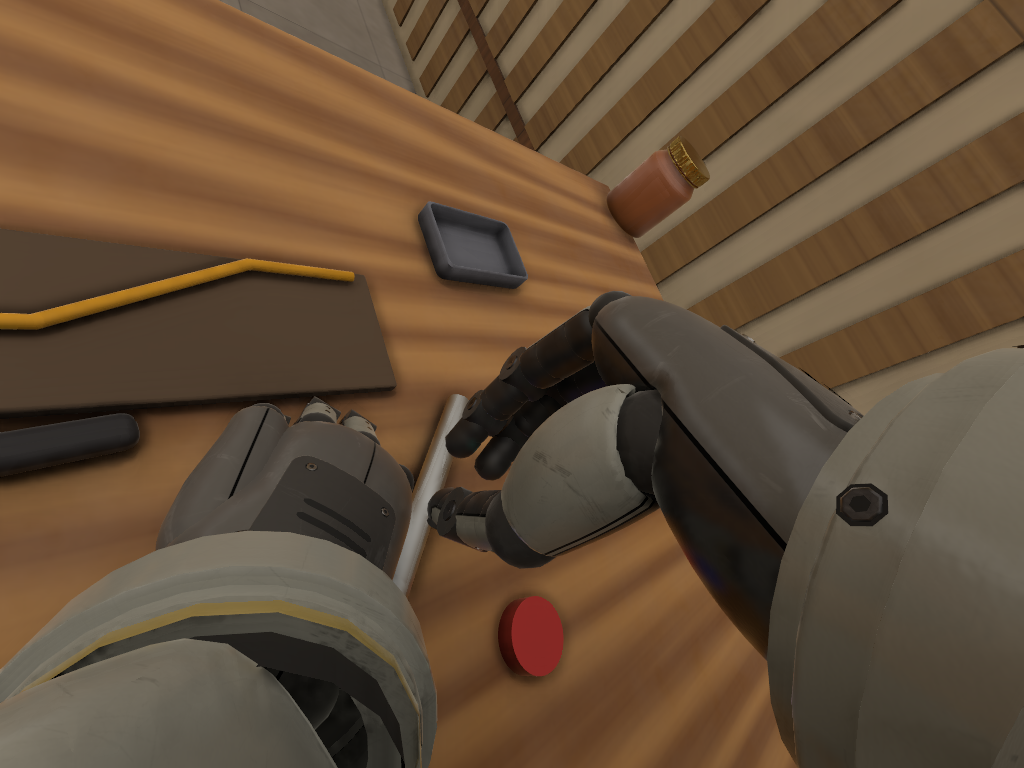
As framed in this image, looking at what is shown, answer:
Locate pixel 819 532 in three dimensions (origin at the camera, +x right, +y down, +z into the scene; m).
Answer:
(0.030, 0.015, 0.044)

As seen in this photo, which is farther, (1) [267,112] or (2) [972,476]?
(1) [267,112]

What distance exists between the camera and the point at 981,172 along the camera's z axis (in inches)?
30.14

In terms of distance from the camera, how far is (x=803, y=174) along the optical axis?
3.088ft

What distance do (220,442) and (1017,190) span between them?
1.151 m

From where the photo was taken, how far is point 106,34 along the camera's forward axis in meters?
0.255

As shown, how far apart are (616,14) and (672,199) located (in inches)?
38.63

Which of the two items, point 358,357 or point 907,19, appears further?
point 907,19

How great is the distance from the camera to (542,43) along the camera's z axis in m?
1.392

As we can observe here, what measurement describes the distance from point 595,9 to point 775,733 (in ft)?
5.279

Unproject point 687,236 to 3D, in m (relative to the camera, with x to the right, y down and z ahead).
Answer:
(0.431, -0.362, 1.115)

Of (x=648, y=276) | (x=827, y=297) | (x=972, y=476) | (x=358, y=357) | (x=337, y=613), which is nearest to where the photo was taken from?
(x=972, y=476)

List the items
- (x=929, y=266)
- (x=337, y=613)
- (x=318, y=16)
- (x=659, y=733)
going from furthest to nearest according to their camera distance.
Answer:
(x=318, y=16) > (x=929, y=266) > (x=659, y=733) > (x=337, y=613)

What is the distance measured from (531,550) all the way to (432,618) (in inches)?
6.72

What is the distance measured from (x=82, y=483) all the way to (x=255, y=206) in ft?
0.574

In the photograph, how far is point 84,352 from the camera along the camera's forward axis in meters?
0.181

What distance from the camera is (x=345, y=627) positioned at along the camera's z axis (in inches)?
2.65

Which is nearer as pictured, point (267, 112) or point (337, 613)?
point (337, 613)

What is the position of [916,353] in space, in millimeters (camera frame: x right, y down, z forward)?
(744, -56, 835)

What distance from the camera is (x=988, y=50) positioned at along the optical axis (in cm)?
75.3

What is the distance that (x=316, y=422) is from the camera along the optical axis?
5.86 inches

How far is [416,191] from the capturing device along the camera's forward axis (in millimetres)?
378

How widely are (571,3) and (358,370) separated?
1.538m
